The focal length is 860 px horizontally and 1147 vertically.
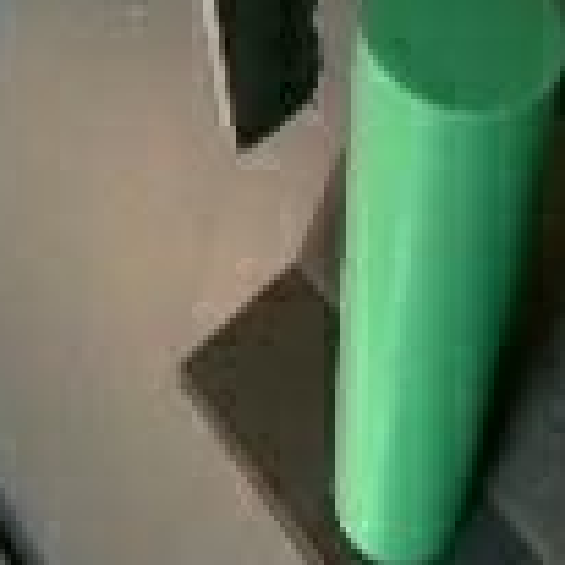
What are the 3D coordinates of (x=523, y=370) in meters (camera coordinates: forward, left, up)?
(0.197, -0.057, -0.015)

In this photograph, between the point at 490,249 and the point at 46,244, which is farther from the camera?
the point at 46,244

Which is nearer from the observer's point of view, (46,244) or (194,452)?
(194,452)

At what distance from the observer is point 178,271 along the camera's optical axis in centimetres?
28.0

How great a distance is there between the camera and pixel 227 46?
0.511ft

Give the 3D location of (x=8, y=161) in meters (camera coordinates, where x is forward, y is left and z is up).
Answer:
(0.336, 0.099, 0.032)

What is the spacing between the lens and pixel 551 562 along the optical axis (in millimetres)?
192

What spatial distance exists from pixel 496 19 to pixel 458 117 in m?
0.017

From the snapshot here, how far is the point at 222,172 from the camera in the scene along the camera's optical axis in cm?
26.8

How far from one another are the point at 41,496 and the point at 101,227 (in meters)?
0.083

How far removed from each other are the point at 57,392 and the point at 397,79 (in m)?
0.225

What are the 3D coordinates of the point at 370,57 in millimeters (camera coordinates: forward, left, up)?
(127, -13, 24)

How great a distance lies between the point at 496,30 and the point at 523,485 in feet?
0.318

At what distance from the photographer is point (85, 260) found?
0.309 meters

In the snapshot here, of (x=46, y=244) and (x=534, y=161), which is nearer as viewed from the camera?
(x=534, y=161)

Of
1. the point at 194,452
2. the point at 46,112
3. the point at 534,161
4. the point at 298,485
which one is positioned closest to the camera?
the point at 534,161

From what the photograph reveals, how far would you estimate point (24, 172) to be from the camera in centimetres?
32.9

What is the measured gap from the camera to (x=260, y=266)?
258 mm

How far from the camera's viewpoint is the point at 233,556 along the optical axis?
0.873 feet

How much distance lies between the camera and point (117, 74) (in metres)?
0.297

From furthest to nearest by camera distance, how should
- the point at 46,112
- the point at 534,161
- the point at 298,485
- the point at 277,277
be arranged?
the point at 46,112 → the point at 277,277 → the point at 298,485 → the point at 534,161

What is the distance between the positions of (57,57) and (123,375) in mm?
86

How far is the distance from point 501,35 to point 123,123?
18.7 cm
